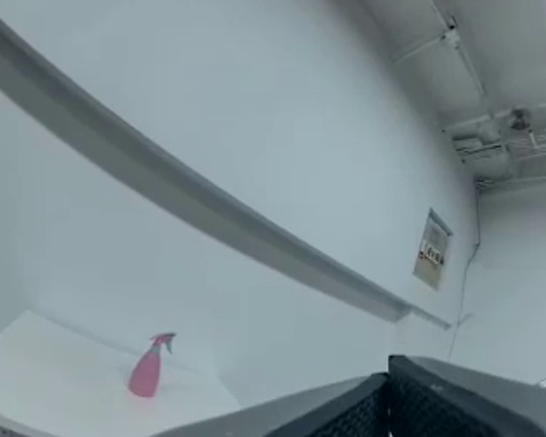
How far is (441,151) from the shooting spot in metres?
1.868

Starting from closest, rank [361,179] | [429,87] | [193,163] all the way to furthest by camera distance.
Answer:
[193,163] → [361,179] → [429,87]

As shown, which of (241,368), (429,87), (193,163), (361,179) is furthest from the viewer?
(429,87)

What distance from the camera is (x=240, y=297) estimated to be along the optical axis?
121.2 cm

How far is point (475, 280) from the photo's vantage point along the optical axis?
1.867 meters

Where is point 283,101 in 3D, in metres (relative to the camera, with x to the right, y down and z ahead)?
(0.023, -0.537, 1.194)

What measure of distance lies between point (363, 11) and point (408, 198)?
137.9cm

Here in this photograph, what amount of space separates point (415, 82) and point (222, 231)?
1.808 meters

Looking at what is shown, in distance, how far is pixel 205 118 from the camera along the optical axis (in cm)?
103.2

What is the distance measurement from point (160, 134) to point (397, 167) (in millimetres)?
1339

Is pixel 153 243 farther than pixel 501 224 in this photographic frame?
No

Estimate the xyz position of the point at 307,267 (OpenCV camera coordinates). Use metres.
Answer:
(0.175, 0.263, 1.391)

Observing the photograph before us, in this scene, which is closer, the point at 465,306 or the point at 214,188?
the point at 214,188

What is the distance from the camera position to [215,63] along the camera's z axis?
105.3 cm

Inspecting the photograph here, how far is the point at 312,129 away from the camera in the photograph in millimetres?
1262

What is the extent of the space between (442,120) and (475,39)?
0.765 m

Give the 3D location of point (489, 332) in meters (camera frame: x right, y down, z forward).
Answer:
(1.701, 0.984, 1.524)

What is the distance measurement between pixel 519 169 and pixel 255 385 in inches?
120.11

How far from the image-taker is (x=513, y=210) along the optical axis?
183.7cm

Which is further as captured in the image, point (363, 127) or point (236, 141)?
point (363, 127)

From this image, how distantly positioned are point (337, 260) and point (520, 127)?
166.3 centimetres

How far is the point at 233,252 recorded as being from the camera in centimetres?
122.1

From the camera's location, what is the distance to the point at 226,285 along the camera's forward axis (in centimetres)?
119.3
